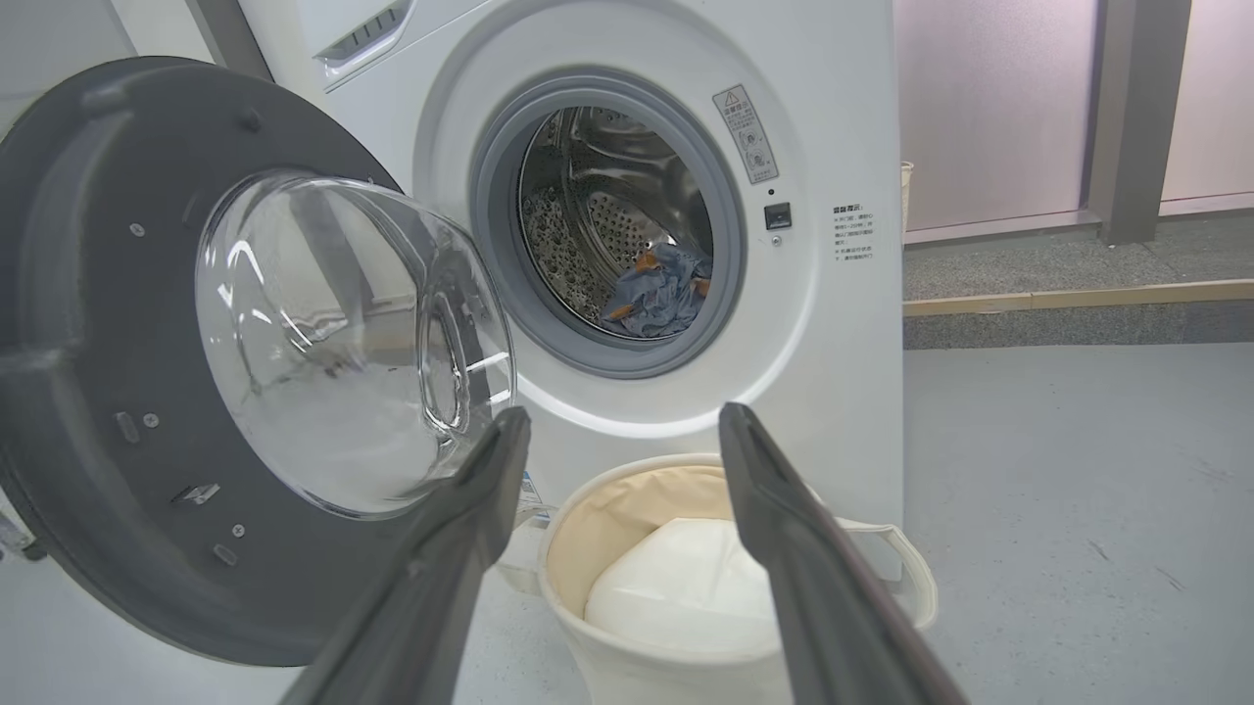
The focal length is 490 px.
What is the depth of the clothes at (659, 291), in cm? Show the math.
Physical size ≈ 13.8 cm
Opposite edges: (636, 338), (682, 247)
Size in the image = √((682 - 636)² + (338 - 247)²) = 102 px
Distance from the camera = focal length · physical size / size in the image = 490 · 13.8 / 102 = 66.3 cm
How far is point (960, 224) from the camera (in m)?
1.140
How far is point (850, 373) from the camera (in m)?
0.457
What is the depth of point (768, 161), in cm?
41.6
